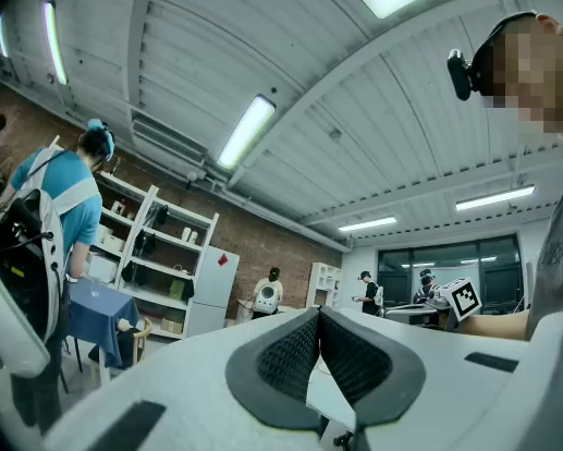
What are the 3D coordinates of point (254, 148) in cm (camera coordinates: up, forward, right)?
(97.3, 202.0, -36.8)

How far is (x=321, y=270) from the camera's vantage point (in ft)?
12.997

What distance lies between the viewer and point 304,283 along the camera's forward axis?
13.002 feet

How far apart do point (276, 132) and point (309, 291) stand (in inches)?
138.99

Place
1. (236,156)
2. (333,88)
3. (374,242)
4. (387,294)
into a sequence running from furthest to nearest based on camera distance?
(374,242) → (387,294) → (236,156) → (333,88)

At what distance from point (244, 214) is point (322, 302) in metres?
2.999

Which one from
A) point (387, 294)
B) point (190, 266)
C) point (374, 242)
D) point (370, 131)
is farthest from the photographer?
point (374, 242)

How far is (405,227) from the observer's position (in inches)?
125.09

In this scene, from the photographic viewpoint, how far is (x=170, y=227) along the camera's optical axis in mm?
2690

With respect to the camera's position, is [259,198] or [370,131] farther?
[259,198]

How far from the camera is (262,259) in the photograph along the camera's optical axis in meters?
3.519

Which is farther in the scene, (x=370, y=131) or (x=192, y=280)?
(x=192, y=280)

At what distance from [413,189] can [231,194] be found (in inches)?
118.08

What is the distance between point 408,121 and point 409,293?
3.810 metres

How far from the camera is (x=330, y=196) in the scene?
2943mm

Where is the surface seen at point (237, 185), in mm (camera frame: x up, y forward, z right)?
(818, 3405, -914)

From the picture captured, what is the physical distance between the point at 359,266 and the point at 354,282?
1.632 feet

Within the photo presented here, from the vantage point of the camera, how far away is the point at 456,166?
4.318 ft

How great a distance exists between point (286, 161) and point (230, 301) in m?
2.678

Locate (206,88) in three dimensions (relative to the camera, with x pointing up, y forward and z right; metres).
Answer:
(1.498, 1.507, -0.901)

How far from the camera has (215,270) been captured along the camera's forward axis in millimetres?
2414

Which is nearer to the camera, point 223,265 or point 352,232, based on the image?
point 223,265

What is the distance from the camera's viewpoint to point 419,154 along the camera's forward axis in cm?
145.9
